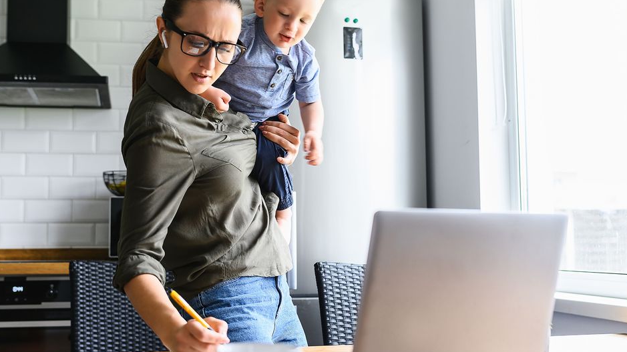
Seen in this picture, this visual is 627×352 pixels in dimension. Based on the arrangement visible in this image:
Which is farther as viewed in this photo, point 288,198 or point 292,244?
point 292,244

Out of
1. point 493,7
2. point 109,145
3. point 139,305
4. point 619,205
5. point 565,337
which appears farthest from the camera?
point 109,145

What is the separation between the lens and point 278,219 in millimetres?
1669

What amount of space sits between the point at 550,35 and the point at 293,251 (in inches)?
48.9

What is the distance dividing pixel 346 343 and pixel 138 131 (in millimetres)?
818

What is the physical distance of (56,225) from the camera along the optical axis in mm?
3300

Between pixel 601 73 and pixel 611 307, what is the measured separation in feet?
2.43

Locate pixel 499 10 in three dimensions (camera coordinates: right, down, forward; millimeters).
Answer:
(707, -633, 2708)

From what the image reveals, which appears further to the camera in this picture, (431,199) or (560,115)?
(431,199)

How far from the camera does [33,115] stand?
10.9 ft

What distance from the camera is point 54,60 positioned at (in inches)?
120

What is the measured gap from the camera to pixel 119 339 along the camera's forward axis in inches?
63.3

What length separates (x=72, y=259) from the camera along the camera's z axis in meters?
3.25

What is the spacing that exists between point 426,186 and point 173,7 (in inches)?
77.2

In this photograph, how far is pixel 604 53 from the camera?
7.25 ft

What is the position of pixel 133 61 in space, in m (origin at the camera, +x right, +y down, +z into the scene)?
(-0.88, -0.56, 3.42)

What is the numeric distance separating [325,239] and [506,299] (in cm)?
197

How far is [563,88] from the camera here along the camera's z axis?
2447 mm

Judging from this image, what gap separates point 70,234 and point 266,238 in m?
2.22

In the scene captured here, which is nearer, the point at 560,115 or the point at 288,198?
the point at 288,198

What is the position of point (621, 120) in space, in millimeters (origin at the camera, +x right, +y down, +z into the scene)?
(917, -166, 2133)

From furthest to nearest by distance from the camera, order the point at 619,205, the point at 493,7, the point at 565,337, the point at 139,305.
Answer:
the point at 493,7 > the point at 619,205 > the point at 565,337 > the point at 139,305

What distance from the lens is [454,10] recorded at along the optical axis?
2.87 m
